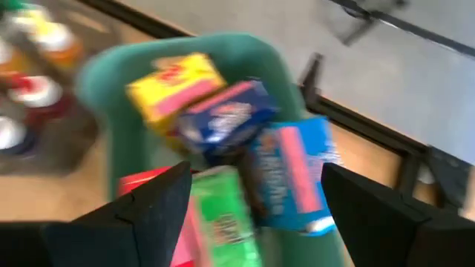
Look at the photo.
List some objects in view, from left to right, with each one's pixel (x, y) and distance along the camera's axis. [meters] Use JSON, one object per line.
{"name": "bottle with white cap", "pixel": [15, 139], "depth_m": 0.221}
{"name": "bottle with white cap", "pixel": [44, 98], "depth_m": 0.230}
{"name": "bottle with white cap", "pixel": [54, 40], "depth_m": 0.249}
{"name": "green plastic bin", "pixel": [132, 148], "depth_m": 0.279}
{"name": "yellow box", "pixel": [159, 96], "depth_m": 0.201}
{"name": "red box", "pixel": [188, 248], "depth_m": 0.157}
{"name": "blue box", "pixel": [212, 127], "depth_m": 0.188}
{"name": "green box", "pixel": [217, 193], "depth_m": 0.168}
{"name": "blue box", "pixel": [290, 157], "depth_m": 0.173}
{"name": "black metal frame", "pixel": [450, 173], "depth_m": 0.296}

